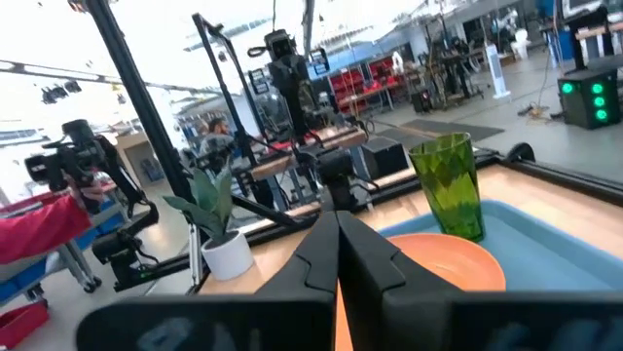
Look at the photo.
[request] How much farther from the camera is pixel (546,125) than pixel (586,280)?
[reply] 363.2 cm
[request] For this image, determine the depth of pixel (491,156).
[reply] 76.1 cm
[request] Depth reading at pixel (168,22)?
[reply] 471.3 cm
